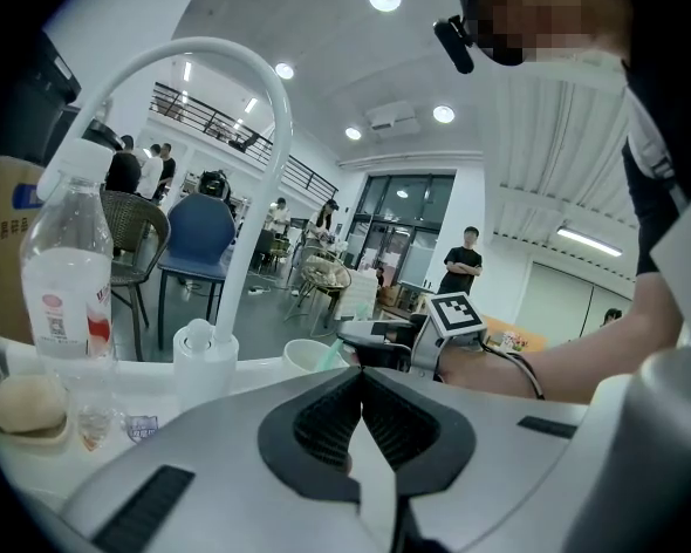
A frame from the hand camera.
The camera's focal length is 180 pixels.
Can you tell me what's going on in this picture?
A gripper is held over a white surface with a clear plastic bottle and other small items, in a large bright room where several people stand among chairs in the background.

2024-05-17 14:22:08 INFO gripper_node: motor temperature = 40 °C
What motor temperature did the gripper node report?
It reported a motor temperature of 40 °C.

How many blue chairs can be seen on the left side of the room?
There is one blue chair.

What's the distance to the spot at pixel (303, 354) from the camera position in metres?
0.24

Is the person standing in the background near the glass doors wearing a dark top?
Yes, that person is wearing a dark top.

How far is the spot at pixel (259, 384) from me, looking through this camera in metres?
0.22

